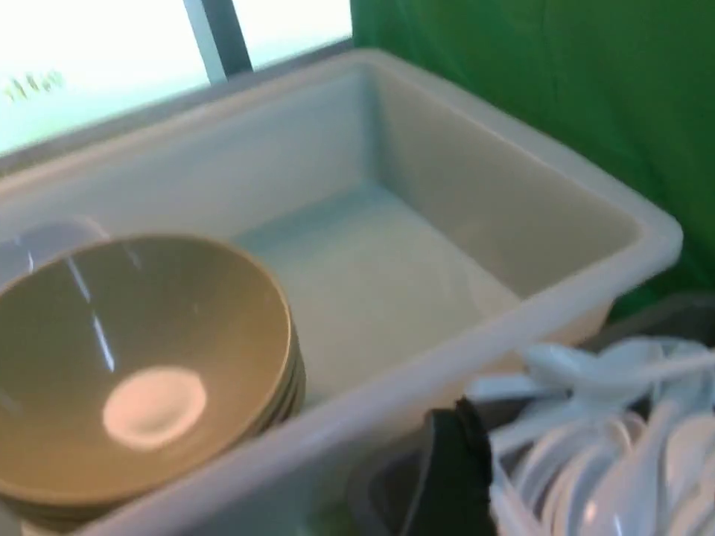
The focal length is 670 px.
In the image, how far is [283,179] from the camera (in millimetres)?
562

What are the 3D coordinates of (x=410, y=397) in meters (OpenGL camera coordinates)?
(0.025, -0.061, -0.317)

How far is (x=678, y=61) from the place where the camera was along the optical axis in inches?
13.54

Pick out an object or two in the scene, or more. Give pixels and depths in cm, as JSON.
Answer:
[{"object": "spoons", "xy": [574, 372], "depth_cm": 32.9}]

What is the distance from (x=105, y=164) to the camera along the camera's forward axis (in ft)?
1.605

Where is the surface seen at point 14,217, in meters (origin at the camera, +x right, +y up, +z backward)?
(-0.247, 0.036, -0.480)

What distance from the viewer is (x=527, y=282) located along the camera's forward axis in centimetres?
48.0

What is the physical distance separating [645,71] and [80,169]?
37.4cm

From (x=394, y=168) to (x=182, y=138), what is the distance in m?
0.182

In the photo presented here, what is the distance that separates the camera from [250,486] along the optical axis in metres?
0.283

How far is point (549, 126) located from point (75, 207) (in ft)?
1.124

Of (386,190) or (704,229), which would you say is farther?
(386,190)

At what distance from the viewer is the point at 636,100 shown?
1.243 ft

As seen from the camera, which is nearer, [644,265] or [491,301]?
[644,265]

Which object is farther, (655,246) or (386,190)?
(386,190)

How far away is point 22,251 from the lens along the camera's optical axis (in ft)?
1.619

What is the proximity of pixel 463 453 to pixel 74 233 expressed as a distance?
46.7 cm

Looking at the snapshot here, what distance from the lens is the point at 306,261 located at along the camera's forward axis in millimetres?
548
